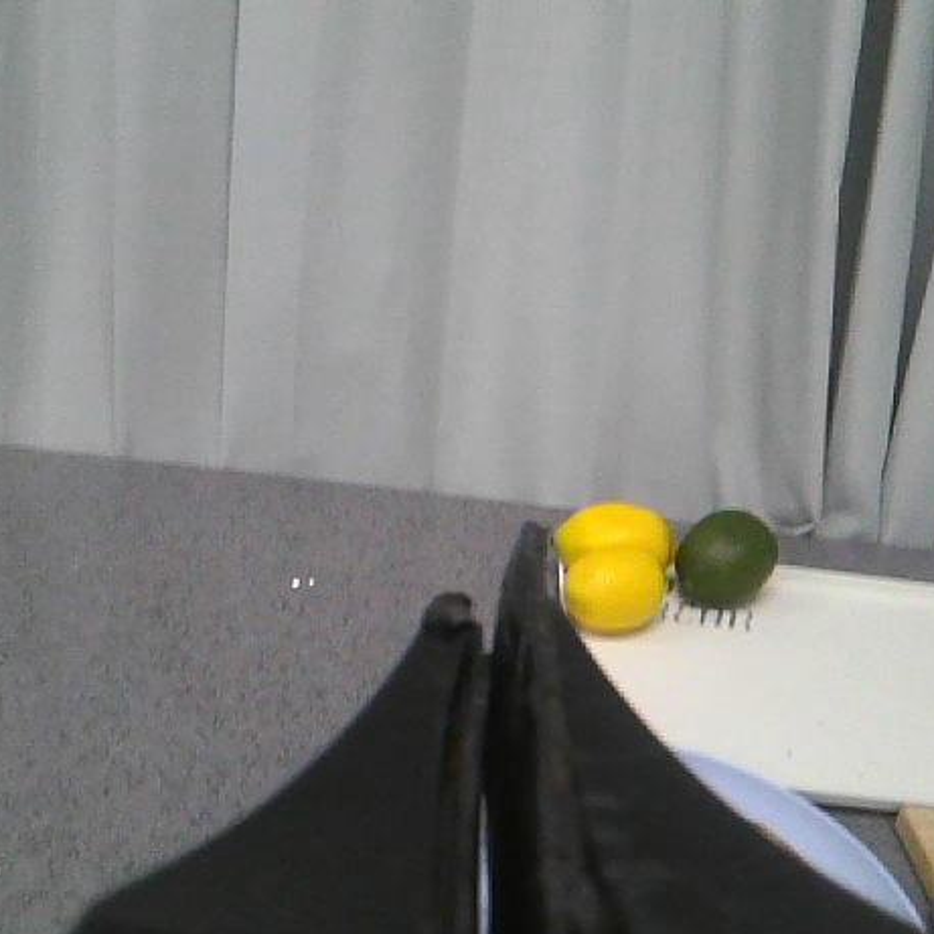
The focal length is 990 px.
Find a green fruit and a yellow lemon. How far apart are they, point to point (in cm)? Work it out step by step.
Green fruit: at (728, 556), depth ≈ 70.8 cm
Yellow lemon: at (606, 525), depth ≈ 71.7 cm
Difference in the image plane ≈ 8.8 cm
Depth difference = 71.7 - 70.8 = 0.9 cm
Distance = √(difference in the image plane² + depth difference²) = √(8.8² + 0.9²) = 8.8 cm
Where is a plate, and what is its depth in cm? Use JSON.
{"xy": [821, 841], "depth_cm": 48.7}
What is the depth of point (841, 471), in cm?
85.3
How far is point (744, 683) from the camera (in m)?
0.646
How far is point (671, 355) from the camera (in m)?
0.820
